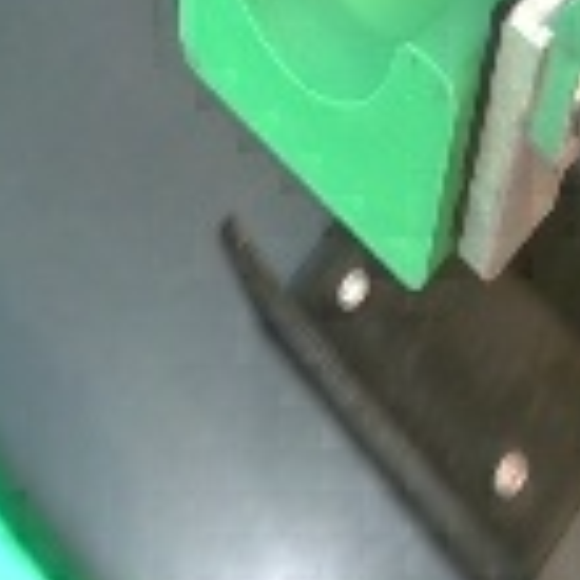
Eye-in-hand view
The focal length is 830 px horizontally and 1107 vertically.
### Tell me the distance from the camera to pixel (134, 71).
364 mm.

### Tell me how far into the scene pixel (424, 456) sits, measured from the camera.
294 mm.

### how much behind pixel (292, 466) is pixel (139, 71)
55 mm.

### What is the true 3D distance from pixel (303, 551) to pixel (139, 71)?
172 mm.

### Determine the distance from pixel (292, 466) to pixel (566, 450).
98 mm.

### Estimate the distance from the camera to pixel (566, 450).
288 mm.

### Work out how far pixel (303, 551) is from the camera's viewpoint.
301 mm.

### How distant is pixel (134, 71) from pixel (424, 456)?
179 mm.

